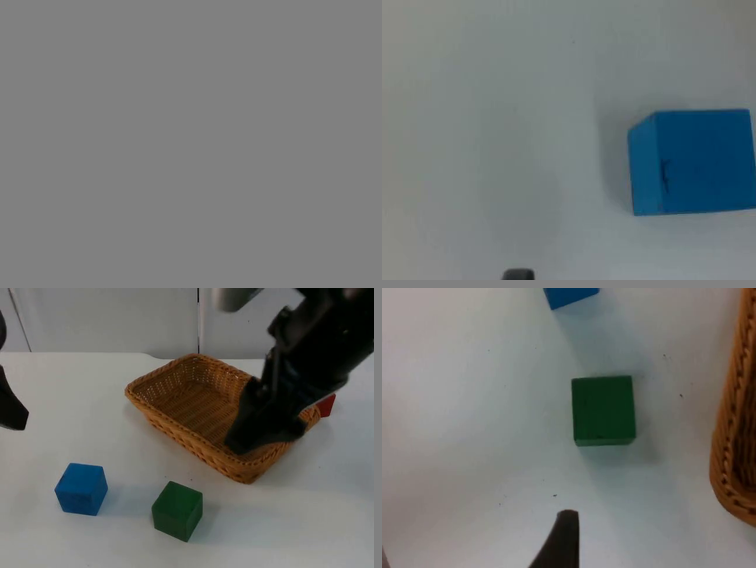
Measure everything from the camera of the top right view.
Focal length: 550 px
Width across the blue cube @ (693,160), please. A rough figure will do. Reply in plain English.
Edge to edge, the blue cube @ (693,160) spans 7 cm.

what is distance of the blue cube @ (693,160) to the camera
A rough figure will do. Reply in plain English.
The range from the camera to the blue cube @ (693,160) is 27 cm.

